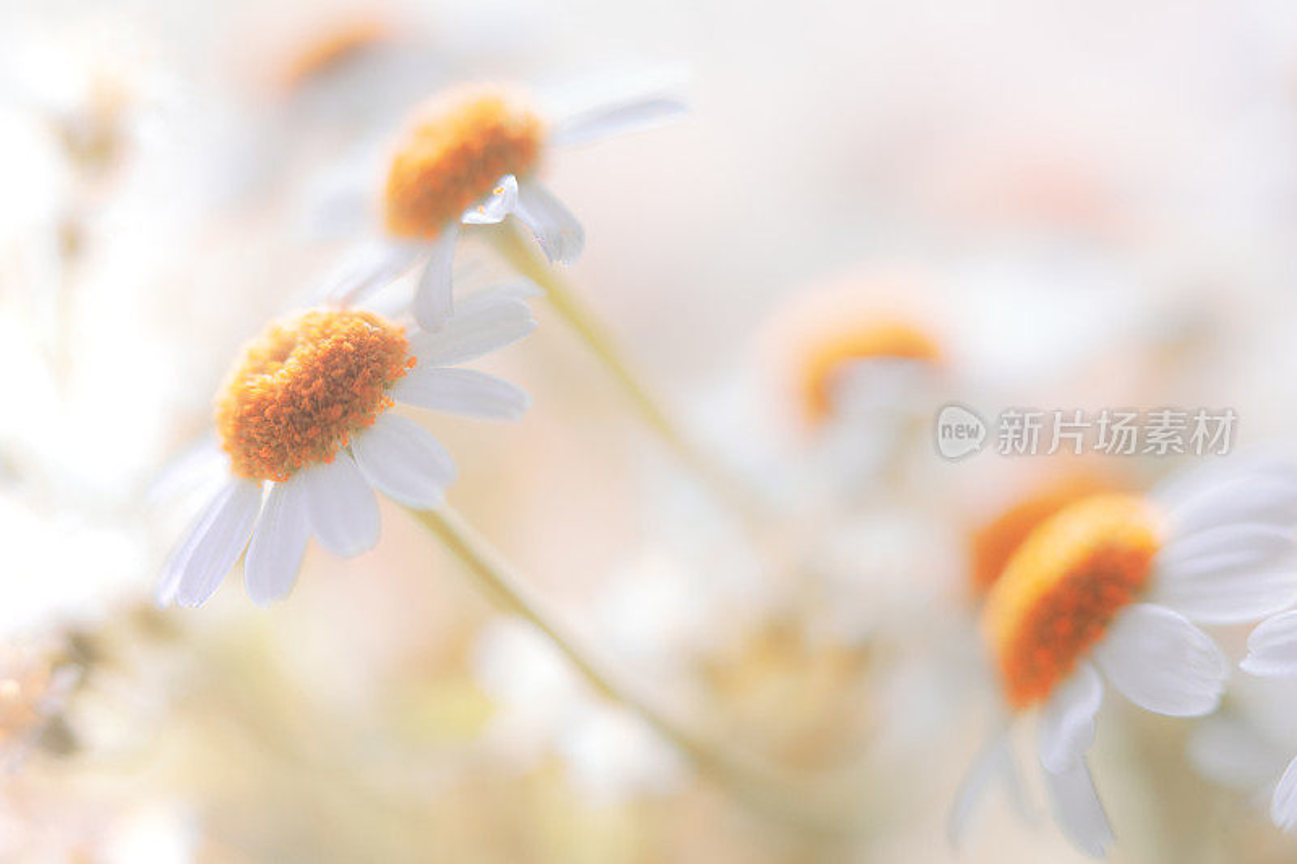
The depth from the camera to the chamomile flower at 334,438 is 9.5 centimeters.
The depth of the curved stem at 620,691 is 10.1 centimeters.
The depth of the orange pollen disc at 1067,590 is 9.8 centimeters.
